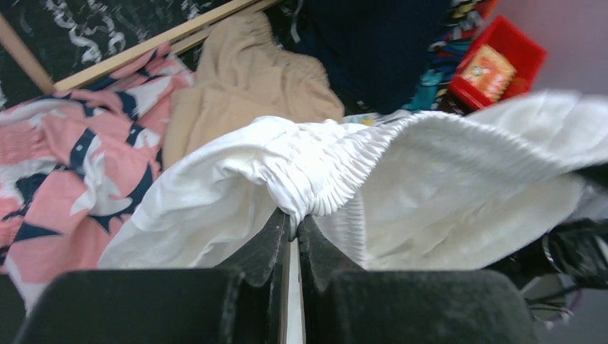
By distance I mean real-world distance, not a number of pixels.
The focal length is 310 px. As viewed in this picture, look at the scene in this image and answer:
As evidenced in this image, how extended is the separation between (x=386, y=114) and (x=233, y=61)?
26.0 centimetres

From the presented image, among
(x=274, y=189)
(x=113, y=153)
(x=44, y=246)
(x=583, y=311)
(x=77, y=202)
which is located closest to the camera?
(x=274, y=189)

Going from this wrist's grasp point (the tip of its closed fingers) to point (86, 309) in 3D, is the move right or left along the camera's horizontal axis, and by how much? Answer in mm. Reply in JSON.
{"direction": "left", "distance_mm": 19}

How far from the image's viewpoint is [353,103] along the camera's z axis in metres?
0.53

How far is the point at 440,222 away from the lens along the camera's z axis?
200mm

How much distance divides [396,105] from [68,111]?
0.46 m

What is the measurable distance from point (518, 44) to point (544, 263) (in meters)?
0.41

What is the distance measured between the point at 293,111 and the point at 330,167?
0.34 m

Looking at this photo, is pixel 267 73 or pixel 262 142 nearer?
pixel 262 142

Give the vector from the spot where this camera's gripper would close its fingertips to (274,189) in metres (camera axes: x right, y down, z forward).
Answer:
(-0.007, -0.012, -0.028)

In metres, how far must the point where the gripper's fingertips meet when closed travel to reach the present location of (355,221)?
0.04

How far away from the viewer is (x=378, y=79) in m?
0.49

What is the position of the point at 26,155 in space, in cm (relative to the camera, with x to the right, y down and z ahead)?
(-27.8, -2.0, 31.3)

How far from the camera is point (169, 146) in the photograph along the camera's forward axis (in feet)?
1.26

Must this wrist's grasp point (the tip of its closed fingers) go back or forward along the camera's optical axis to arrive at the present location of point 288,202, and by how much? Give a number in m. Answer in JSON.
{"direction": "back", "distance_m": 0.029}

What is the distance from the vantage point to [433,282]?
0.107 feet

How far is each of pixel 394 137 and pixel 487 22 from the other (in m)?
0.68

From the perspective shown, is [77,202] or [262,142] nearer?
[262,142]

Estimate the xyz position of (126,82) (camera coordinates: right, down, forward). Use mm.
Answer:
(-235, -126, 420)

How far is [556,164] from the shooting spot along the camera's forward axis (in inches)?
5.85

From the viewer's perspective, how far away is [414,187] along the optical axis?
173 mm

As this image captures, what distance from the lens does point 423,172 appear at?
0.17 m

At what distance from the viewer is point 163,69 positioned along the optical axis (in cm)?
44.0

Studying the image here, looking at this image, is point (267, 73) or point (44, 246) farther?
point (267, 73)

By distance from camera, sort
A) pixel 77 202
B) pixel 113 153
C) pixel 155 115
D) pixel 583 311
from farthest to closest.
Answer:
1. pixel 583 311
2. pixel 155 115
3. pixel 113 153
4. pixel 77 202

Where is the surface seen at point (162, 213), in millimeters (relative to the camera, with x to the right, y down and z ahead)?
(-58, 16, 132)

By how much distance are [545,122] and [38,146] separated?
0.43m
